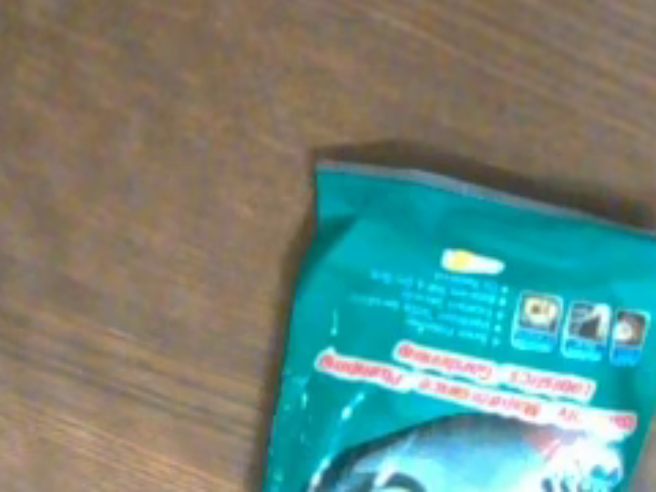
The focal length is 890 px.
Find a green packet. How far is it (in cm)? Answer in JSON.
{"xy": [487, 302], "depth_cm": 31.3}
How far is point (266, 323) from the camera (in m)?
0.332
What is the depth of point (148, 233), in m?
0.333
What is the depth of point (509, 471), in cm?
31.0
